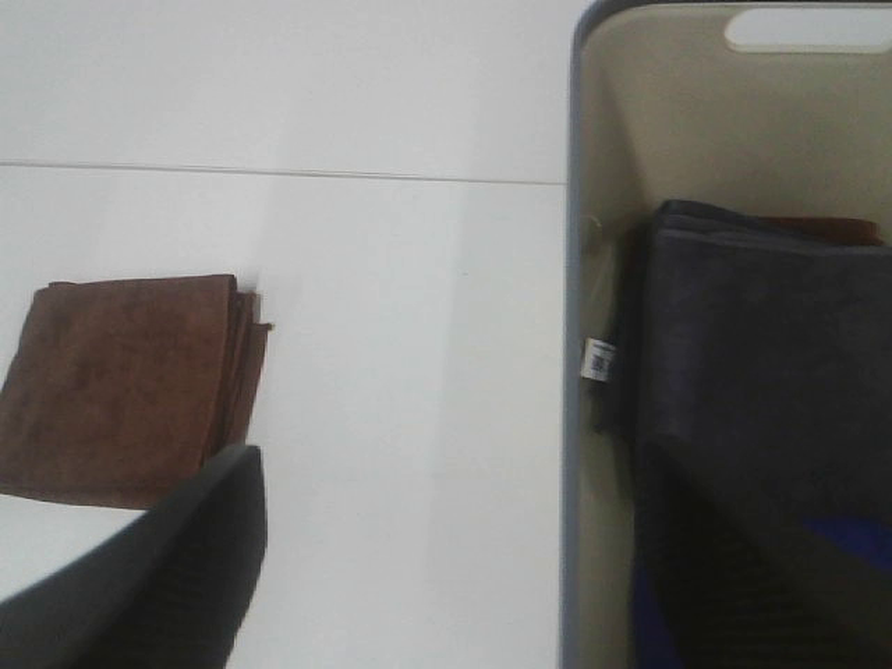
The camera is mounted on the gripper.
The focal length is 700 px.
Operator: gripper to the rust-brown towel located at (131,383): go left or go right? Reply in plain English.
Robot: Easy: left.
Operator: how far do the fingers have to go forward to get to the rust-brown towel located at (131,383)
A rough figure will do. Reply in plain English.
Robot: Around 34 cm to go.
